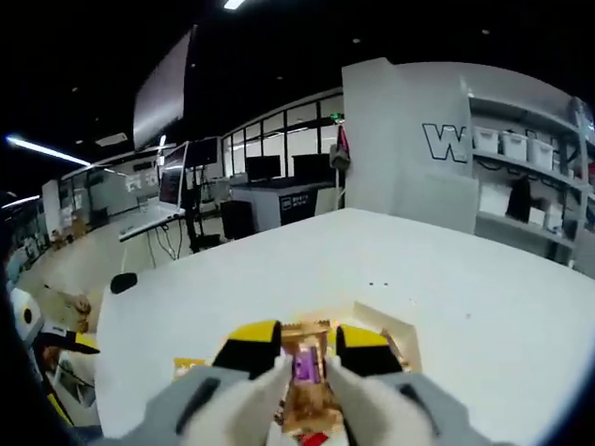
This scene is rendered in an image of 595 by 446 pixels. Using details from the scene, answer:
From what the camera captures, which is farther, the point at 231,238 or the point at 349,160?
the point at 231,238

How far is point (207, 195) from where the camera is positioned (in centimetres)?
439.6

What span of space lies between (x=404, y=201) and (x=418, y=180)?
0.136 m

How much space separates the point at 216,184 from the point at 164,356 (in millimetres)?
4839

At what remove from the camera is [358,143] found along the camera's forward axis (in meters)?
2.320

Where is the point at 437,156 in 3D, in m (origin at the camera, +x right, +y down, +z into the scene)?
(1.626, -0.813, 1.788)

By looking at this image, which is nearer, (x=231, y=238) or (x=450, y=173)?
(x=450, y=173)

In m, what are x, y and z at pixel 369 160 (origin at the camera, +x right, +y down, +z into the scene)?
(0.893, -0.802, 2.279)

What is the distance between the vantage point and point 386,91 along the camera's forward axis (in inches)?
74.08

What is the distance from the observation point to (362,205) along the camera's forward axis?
2492 mm

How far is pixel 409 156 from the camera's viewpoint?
2.027m

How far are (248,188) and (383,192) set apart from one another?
1717 millimetres

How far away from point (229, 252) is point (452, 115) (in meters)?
2.579

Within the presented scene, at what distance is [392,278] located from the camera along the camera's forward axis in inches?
15.93

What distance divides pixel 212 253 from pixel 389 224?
0.704 meters

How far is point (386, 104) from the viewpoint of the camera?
6.372ft

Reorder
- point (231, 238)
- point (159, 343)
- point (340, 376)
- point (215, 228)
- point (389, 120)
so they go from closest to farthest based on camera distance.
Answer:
point (340, 376), point (159, 343), point (389, 120), point (231, 238), point (215, 228)

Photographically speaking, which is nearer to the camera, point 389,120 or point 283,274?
point 283,274

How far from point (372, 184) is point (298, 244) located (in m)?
2.025

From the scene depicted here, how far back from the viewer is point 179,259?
0.538 m

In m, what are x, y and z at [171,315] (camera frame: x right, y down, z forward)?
(-0.253, 0.178, 0.299)

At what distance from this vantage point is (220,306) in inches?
13.42

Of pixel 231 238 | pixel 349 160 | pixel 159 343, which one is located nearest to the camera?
pixel 159 343
